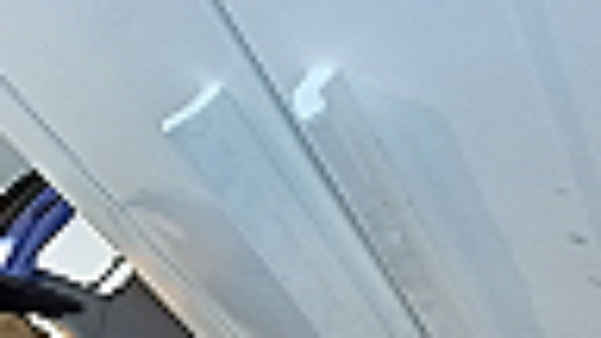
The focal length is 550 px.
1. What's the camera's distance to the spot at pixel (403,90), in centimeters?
About 19.5 centimeters.
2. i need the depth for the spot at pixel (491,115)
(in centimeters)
About 18.0 centimeters.
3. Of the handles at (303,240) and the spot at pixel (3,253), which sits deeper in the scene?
The spot at pixel (3,253).
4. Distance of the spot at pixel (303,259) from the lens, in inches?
About 11.5 inches.
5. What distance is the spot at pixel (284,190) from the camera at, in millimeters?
About 281 millimeters.
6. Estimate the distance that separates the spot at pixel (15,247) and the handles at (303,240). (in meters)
About 1.273 meters.
